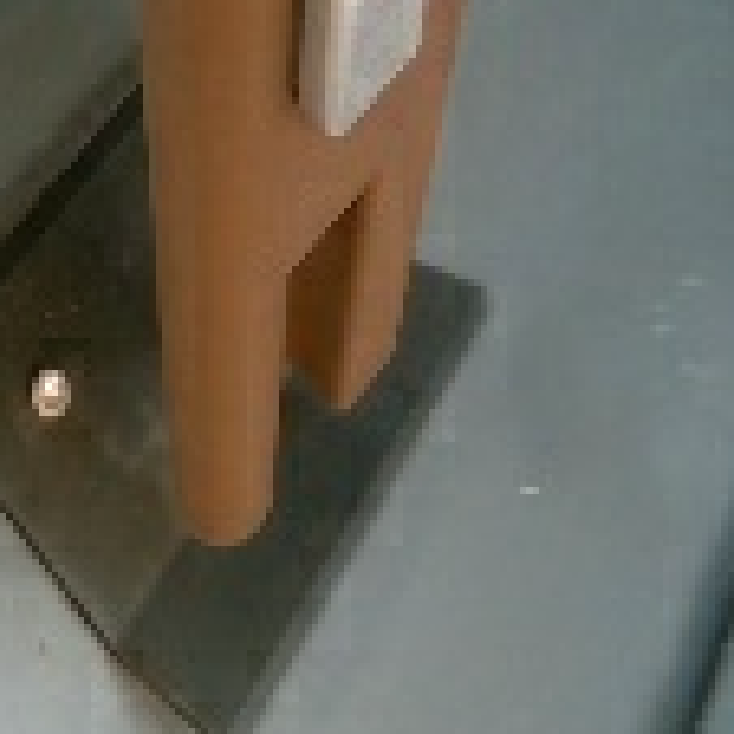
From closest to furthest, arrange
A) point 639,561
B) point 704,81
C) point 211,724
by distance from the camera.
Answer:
1. point 211,724
2. point 639,561
3. point 704,81

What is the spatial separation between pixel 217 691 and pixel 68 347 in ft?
0.254

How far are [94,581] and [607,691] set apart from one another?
16.6 centimetres

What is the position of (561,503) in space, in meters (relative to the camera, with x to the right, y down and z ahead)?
(0.061, 0.031, 0.342)

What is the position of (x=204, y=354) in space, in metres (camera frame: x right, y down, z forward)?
(-0.030, -0.002, 0.187)

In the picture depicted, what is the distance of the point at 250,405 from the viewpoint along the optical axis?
203 millimetres

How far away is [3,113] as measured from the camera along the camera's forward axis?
0.273m

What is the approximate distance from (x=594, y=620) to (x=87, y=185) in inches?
7.39

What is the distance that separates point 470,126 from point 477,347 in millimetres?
59

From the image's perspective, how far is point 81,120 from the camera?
22.5 cm

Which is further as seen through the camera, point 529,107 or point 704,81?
point 704,81

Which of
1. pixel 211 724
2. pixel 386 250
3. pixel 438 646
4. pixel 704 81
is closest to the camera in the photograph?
pixel 386 250

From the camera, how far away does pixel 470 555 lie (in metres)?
0.323

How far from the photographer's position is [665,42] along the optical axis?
0.404 metres

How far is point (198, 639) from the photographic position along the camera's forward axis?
0.255 m

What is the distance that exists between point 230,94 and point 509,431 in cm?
21.1

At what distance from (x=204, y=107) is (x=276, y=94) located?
0.011m

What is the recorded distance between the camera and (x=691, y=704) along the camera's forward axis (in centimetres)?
35.3

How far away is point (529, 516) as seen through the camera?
0.335m

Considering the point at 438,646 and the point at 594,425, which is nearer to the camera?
the point at 438,646

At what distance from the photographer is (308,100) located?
148 mm

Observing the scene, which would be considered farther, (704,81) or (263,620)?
(704,81)

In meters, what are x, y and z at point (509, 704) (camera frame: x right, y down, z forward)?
(0.041, 0.074, 0.320)
